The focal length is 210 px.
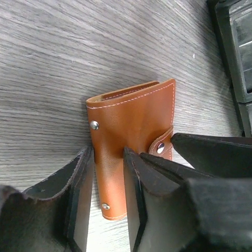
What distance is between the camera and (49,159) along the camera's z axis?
131mm

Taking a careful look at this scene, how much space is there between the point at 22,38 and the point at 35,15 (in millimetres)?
13

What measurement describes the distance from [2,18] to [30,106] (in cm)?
4.5

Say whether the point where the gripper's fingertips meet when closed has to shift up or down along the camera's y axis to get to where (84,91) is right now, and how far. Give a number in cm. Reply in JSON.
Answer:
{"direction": "up", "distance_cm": 4.2}

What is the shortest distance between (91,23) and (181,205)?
0.388 ft

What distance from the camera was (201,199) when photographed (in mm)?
34

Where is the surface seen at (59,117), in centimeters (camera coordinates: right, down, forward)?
(-4.2, -0.5, 12.7)

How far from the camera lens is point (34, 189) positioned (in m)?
0.072

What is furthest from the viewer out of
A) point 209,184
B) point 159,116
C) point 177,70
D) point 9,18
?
point 177,70

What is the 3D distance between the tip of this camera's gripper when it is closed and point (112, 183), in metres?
0.025

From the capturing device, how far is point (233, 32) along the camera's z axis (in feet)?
0.579

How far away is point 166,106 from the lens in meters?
0.166

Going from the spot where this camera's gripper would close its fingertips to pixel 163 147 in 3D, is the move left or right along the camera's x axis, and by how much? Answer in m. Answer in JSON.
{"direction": "right", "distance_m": 0.046}

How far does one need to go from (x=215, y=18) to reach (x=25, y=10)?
6.61 inches

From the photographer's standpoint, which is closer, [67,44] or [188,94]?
[67,44]

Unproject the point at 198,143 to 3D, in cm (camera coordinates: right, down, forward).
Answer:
(5.6, 1.3, 16.3)

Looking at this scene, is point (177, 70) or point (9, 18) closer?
point (9, 18)

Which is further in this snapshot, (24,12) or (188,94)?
(188,94)

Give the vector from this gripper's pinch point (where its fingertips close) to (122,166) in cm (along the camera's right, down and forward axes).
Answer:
(1.1, 1.1, 0.6)

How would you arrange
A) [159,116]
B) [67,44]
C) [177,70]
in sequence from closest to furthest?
[67,44] → [159,116] → [177,70]

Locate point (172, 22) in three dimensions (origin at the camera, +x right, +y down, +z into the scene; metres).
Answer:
(0.037, -0.084, 0.169)

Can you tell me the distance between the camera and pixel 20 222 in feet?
0.118

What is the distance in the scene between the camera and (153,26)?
6.18 inches

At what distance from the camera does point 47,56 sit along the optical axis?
11.2 cm

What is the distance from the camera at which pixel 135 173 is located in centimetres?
9.4

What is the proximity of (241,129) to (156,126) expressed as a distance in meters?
0.237

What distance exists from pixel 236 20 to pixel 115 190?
0.165 metres
